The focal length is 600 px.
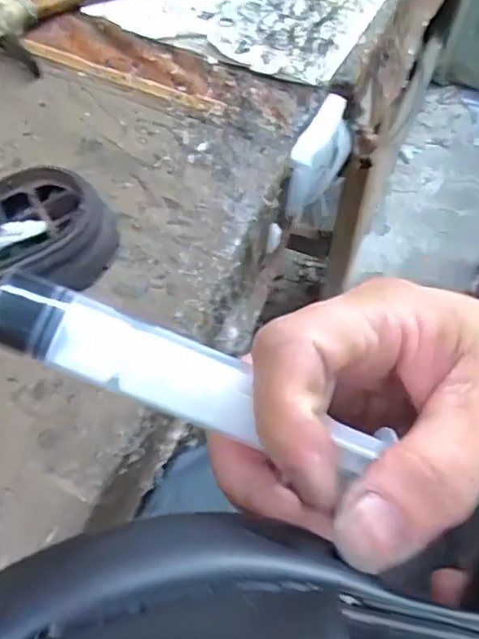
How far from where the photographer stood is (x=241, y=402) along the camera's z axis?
17.2cm

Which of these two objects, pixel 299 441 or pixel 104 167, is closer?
pixel 299 441

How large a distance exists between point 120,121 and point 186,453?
0.828ft

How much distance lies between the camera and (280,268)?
1177 mm

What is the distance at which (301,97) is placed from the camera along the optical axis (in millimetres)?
451

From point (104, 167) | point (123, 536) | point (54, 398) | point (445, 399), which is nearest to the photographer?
point (123, 536)

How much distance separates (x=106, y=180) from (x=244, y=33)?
193 millimetres

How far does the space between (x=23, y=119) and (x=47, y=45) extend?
0.349 feet

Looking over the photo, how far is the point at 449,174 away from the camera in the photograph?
130.5 cm

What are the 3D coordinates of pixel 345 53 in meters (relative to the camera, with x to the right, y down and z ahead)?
(0.089, -0.221, 0.475)

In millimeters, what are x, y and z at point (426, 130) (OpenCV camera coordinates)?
(450, -454, 1393)

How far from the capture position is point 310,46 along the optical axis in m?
0.47

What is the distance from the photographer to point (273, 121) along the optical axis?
444mm

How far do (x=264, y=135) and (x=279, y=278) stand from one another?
754mm

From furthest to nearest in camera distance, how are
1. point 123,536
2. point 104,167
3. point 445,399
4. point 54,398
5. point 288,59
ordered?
point 288,59
point 104,167
point 54,398
point 445,399
point 123,536

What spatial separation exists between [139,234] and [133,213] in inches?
0.79

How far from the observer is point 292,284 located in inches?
46.23

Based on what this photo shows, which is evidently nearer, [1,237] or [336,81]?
[1,237]

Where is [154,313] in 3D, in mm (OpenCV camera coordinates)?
(-51, -4, 360)

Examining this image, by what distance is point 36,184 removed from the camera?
0.37 meters

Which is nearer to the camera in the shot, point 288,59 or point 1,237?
point 1,237

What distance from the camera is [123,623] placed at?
12.9 cm

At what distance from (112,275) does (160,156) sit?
0.10 metres
